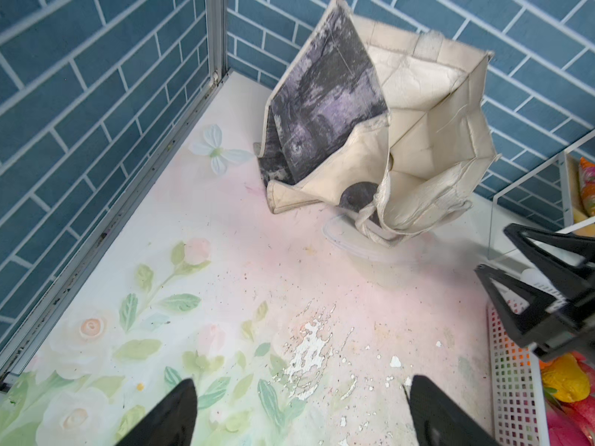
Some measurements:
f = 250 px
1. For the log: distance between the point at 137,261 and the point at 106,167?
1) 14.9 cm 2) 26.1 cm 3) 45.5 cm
1) 14.9 cm
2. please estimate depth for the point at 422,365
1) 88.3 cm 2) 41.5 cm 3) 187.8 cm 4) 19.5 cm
2) 41.5 cm
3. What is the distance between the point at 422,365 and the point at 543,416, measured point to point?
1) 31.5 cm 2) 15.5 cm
2) 15.5 cm
